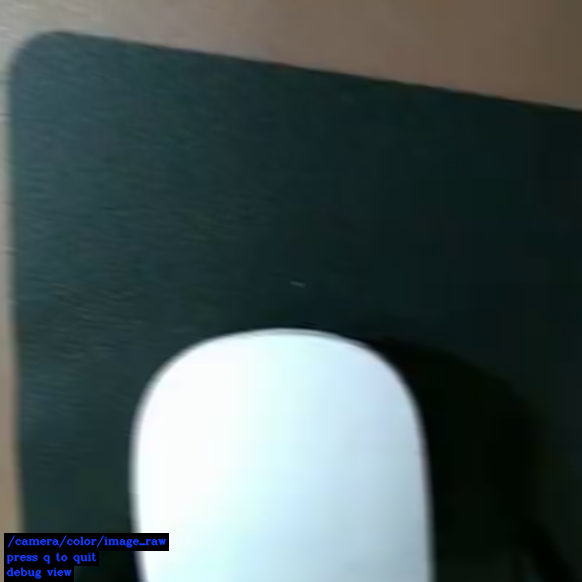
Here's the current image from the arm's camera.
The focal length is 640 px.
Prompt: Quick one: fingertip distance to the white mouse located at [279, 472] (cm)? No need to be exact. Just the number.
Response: 5

